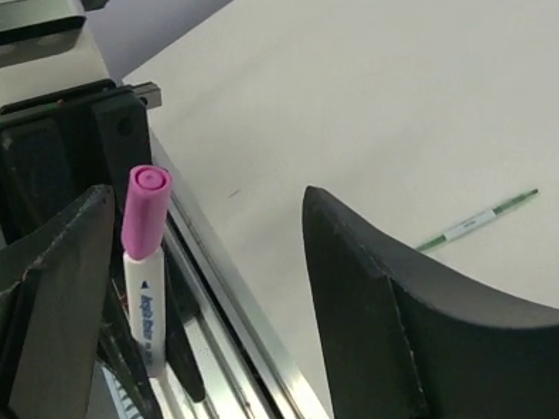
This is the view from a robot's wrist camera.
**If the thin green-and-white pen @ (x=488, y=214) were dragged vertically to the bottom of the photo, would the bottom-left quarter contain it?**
no

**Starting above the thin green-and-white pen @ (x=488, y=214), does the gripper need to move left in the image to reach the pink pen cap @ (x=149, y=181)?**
yes

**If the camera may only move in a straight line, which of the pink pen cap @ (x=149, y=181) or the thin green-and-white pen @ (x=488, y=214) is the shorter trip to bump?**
the pink pen cap

